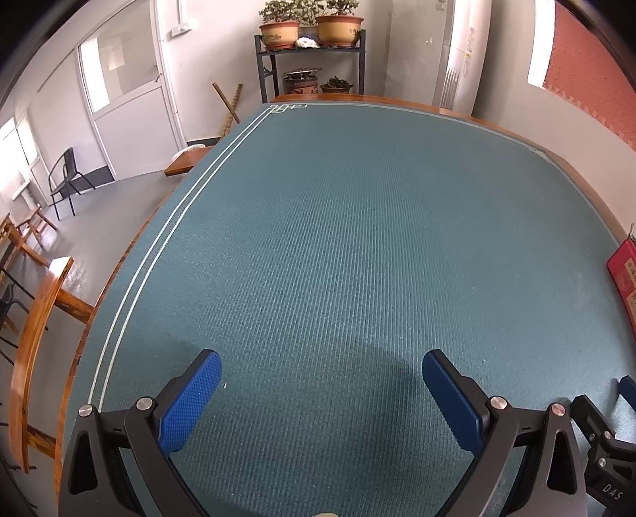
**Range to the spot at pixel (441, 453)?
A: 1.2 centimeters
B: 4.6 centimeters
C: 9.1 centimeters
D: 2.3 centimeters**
C

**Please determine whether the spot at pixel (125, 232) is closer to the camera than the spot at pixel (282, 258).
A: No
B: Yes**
A

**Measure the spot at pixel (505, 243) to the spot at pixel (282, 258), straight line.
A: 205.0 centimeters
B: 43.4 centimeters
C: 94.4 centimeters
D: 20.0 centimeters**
D

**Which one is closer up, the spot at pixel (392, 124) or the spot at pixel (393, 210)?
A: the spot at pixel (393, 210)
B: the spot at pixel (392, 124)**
A

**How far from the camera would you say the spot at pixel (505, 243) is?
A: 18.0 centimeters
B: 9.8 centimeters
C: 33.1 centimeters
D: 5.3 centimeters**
A

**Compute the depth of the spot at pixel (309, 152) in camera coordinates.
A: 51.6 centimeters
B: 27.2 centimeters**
B

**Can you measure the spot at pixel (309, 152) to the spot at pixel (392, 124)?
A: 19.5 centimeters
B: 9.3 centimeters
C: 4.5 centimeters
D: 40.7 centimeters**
A

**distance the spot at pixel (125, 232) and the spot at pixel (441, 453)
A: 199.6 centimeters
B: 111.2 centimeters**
A

